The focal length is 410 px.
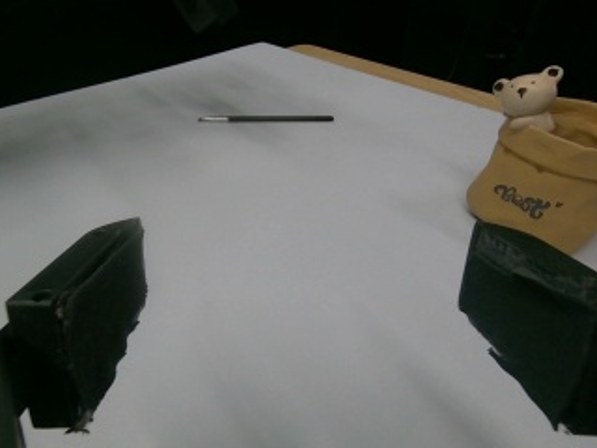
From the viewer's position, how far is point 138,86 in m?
0.535

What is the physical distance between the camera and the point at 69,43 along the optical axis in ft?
3.298

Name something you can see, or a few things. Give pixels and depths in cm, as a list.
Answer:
- tan sack-shaped pot (562,172): 24.3 cm
- thin black brush (267,118): 44.2 cm

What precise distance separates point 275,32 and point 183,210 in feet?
4.367

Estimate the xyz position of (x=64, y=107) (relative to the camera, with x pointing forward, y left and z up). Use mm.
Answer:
(486, 297, 148)

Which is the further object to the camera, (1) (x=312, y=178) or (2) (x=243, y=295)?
(1) (x=312, y=178)

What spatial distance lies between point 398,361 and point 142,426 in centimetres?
13.0

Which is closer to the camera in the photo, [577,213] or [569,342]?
[569,342]

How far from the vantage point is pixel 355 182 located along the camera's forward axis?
1.137 ft

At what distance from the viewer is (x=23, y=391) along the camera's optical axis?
2.49 inches

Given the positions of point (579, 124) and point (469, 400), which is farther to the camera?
point (579, 124)

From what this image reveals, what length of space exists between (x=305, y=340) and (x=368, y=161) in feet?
0.659

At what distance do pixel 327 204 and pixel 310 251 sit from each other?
56 millimetres

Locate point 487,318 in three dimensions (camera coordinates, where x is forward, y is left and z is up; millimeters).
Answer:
(90, -40, -20)

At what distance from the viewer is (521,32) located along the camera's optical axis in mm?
1525

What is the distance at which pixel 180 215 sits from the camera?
0.310 m

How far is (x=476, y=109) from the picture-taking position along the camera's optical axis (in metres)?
0.457

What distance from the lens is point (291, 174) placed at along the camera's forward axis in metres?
0.356
